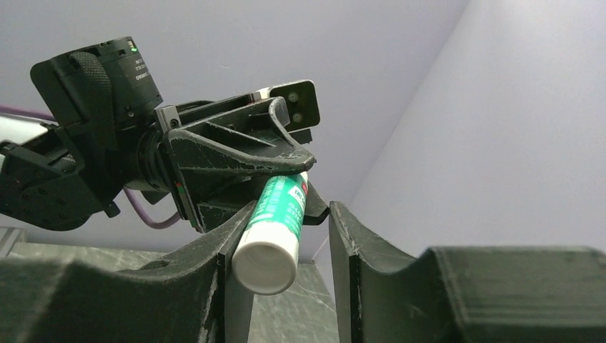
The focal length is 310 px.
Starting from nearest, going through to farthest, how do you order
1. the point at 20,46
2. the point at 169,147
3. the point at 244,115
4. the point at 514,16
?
the point at 169,147
the point at 244,115
the point at 20,46
the point at 514,16

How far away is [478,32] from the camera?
0.665 metres

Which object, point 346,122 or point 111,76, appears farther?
point 346,122

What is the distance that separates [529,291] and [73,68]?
25.8cm

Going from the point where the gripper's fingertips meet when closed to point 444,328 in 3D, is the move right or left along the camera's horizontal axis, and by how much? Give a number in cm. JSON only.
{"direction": "right", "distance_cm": 2.1}

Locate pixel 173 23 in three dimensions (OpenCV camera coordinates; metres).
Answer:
(-0.232, -0.250, 0.527)

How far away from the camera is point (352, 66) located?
0.686 metres

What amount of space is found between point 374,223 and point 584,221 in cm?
43.2

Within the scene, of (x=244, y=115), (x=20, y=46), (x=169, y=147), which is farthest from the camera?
(x=20, y=46)

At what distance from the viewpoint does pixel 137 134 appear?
0.233m

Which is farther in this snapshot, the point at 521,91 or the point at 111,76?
the point at 521,91

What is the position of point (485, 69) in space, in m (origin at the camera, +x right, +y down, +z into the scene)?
(0.365, -0.207, 0.634)

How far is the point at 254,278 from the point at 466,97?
0.693 meters

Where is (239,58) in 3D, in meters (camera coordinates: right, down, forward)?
(-0.133, -0.213, 0.593)

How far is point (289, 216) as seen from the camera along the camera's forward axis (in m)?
0.107

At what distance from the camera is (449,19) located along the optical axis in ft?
2.334

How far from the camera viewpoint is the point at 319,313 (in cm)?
78.8

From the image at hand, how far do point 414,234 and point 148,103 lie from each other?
2.008ft

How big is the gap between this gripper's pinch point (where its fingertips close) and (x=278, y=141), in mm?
43

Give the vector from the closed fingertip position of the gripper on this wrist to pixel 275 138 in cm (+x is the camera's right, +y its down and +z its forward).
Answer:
(-1.3, -3.6, 2.9)

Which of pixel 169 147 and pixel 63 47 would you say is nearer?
pixel 169 147

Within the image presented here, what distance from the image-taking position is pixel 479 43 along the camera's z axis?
25.97 inches

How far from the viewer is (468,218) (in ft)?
1.956

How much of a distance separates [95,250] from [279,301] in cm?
42.5

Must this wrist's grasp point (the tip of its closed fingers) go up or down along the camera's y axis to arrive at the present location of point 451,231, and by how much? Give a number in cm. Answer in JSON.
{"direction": "down", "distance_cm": 10.5}

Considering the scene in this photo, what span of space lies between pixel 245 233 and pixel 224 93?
0.564 m

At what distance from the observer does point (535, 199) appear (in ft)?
1.663
